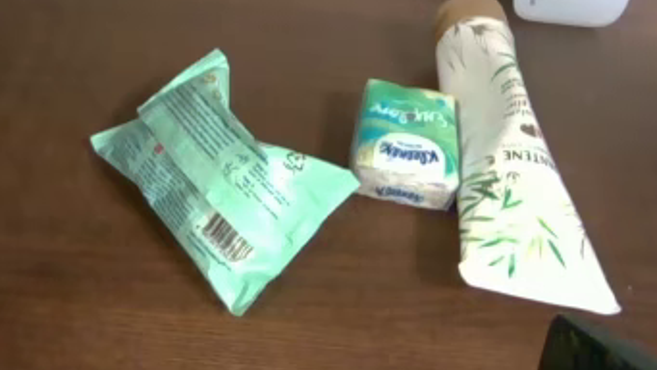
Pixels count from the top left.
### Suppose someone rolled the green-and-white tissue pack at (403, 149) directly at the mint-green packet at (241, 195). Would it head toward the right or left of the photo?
left

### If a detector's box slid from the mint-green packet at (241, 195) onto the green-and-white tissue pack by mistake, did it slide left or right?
right

